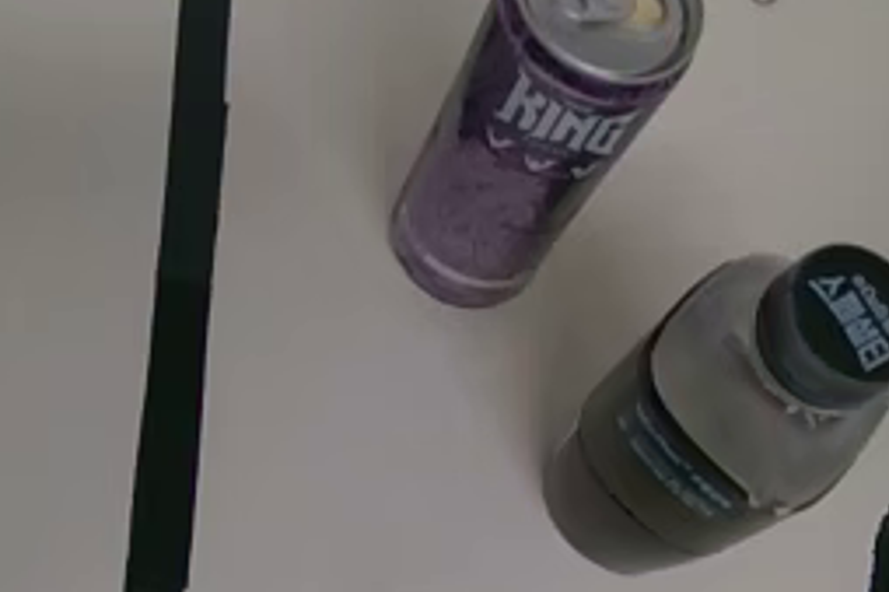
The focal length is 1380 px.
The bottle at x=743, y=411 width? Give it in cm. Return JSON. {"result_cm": 6.4}
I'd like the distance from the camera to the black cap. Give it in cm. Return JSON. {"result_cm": 34.3}
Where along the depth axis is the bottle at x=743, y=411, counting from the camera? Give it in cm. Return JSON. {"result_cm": 36.7}
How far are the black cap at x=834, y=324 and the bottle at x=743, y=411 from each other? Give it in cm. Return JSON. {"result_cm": 3.7}
